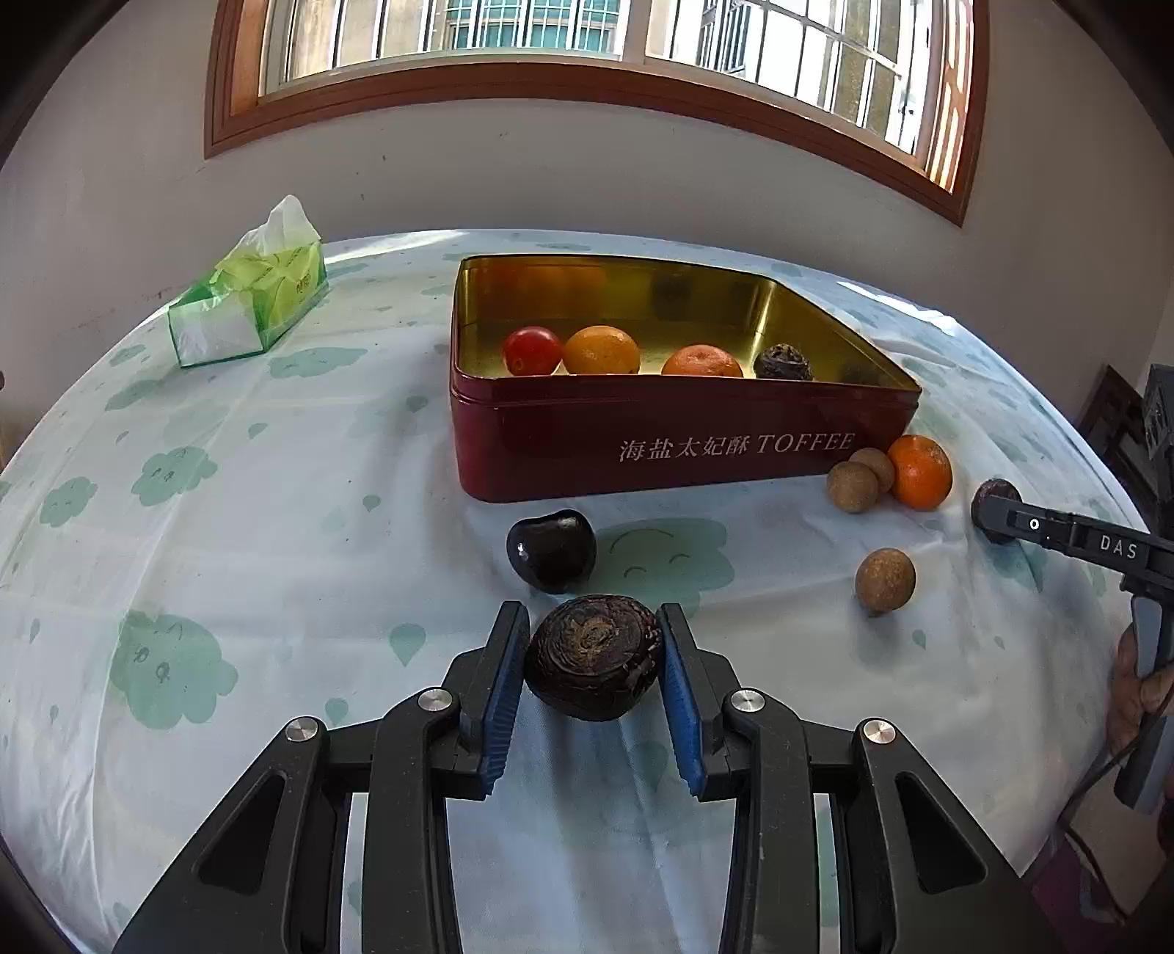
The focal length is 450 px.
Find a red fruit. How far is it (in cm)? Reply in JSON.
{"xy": [533, 351], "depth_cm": 21.8}
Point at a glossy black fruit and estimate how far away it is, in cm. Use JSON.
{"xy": [552, 549], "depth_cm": 13.3}
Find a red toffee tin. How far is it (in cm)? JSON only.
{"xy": [683, 441], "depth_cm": 16.9}
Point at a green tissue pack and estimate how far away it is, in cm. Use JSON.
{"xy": [250, 294], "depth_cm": 22.3}
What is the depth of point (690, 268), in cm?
29.3
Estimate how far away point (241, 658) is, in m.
0.105
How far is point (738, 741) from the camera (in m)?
0.072
